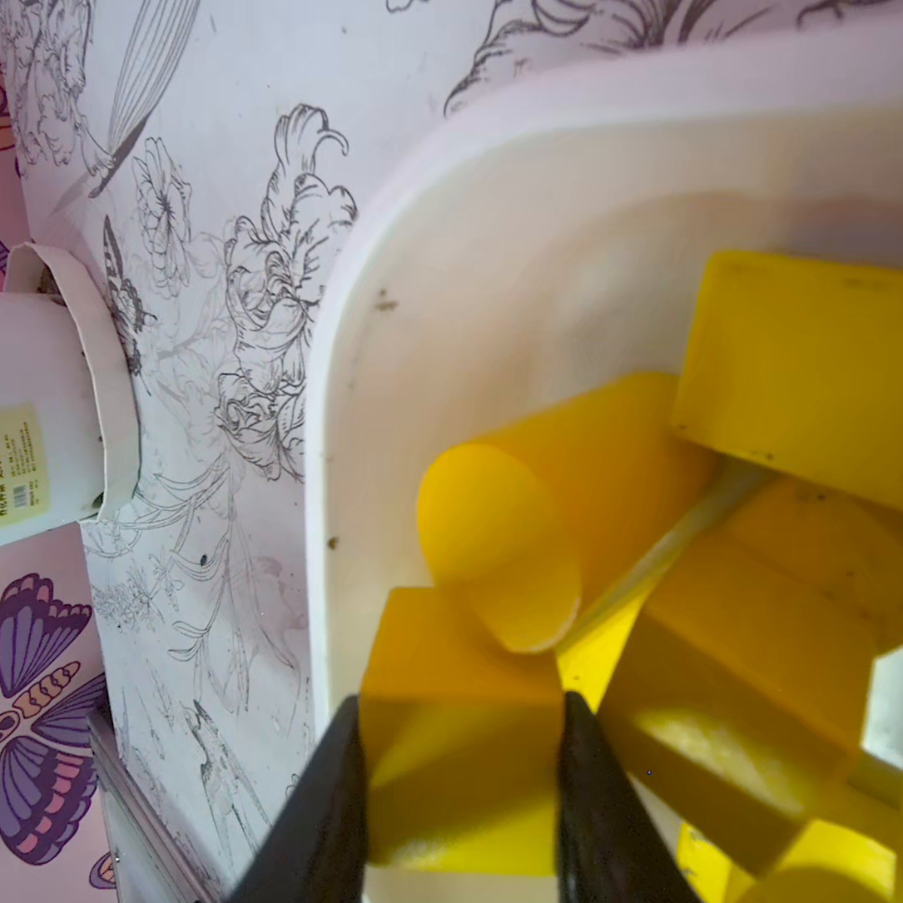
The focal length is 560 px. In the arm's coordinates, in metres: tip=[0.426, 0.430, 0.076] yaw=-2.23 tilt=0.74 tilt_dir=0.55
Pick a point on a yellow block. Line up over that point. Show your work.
Yellow block: pixel (452, 741)
Spot straight below the gripper: (462, 728)
Error right in the picture: about 0.007 m
Error up in the picture: about 0.008 m (as if seen from straight overhead; perspective puts the point's pixel below the landing spot)
Picture right, in the arm's axes = (cos(yaw), sin(yaw)) = (cos(-2.23), sin(-2.23)) = (-0.612, -0.790)
Picture up, in the arm's axes = (-sin(yaw), cos(yaw)) = (0.790, -0.612)
Move = error right * picture right + error up * picture up = 0.007 * (-0.612, -0.790) + 0.008 * (0.790, -0.612) = (0.002, -0.010) m
New position = tip + move = (0.426, 0.430) + (0.002, -0.010) = (0.428, 0.420) m
Distance to move = sqrt(0.002^2 + (-0.010)^2) = 0.010 m
Already lined up (within 0.02 m)? 0.010 < 0.02, so yes
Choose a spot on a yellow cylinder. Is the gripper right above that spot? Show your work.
Yellow cylinder: pixel (497, 514)
Spot straight below the gripper: (462, 728)
Error right in the picture: about 0.010 m
Error up in the picture: about 0.039 m
Picture right, in the arm's axes = (cos(yaw), sin(yaw)) = (cos(-2.23), sin(-2.23)) = (-0.612, -0.790)
Picture up, in the arm's axes = (-sin(yaw), cos(yaw)) = (0.790, -0.612)
Move = error right * picture right + error up * picture up = 0.010 * (-0.612, -0.790) + 0.039 * (0.790, -0.612) = (0.025, -0.032) m
New position = tip + move = (0.426, 0.430) + (0.025, -0.032) = (0.451, 0.398) m
Distance to move = sqrt(0.025^2 + (-0.032)^2) = 0.041 m
Lined up (within 0.02 m)? 0.041 >= 0.02, so no
